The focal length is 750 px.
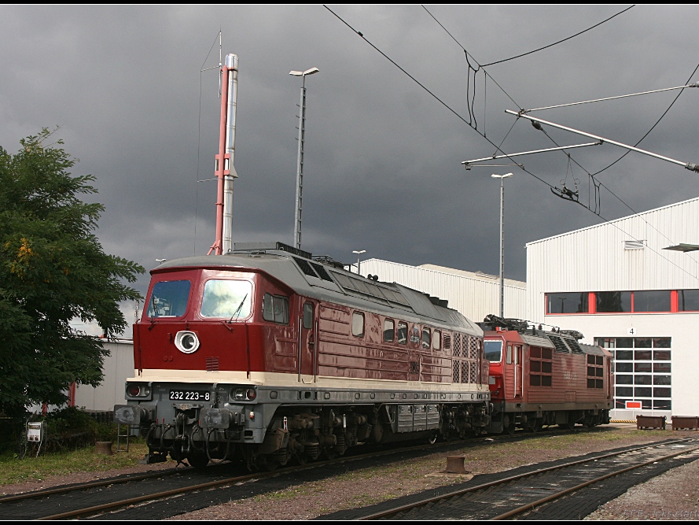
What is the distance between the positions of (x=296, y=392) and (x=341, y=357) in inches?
79.8

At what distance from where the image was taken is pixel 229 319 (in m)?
13.3

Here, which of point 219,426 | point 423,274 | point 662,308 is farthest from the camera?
point 423,274

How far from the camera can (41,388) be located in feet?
59.1

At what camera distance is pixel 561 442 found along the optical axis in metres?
24.6

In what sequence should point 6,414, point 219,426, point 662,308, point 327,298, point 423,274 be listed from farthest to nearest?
point 423,274
point 662,308
point 6,414
point 327,298
point 219,426

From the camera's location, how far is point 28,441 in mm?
17012

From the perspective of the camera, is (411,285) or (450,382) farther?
(411,285)

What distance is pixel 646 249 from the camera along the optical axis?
42055mm

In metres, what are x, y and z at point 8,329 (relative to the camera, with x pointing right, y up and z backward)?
(-7.50, -1.47, -16.47)

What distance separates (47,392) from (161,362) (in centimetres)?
605

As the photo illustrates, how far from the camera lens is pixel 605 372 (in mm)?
36028

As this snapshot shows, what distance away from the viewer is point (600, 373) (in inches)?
1393

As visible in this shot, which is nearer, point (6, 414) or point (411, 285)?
point (6, 414)

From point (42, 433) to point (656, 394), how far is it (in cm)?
3544

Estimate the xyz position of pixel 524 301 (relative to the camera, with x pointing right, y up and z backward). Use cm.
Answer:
(1280, -283, -5459)

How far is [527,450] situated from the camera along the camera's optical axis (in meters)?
21.0

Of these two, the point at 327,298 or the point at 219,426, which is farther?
the point at 327,298

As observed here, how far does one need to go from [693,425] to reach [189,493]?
28.9 m

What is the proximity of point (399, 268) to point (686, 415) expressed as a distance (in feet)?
70.4

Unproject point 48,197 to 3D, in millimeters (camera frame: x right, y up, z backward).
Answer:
(-7985, 1710, -19845)

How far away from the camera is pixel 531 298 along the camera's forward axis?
1799 inches

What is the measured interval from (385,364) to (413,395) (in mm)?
1955
